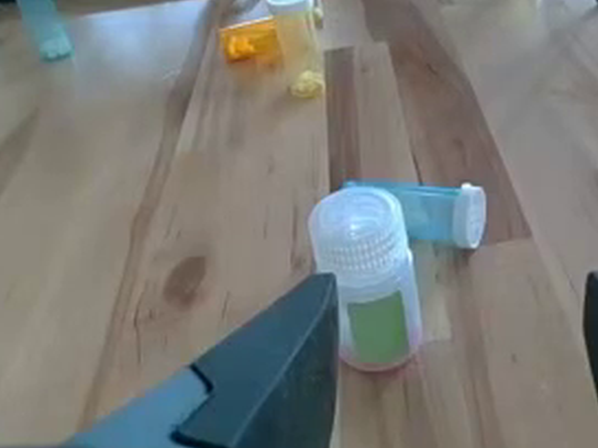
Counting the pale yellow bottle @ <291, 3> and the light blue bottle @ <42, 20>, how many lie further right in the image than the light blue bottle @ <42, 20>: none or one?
one
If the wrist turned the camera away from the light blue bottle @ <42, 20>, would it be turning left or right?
right
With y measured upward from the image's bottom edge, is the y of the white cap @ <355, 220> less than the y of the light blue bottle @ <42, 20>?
yes
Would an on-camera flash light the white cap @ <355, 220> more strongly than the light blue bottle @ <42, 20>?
yes
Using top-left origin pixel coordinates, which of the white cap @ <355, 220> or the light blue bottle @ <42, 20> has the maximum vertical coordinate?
the white cap
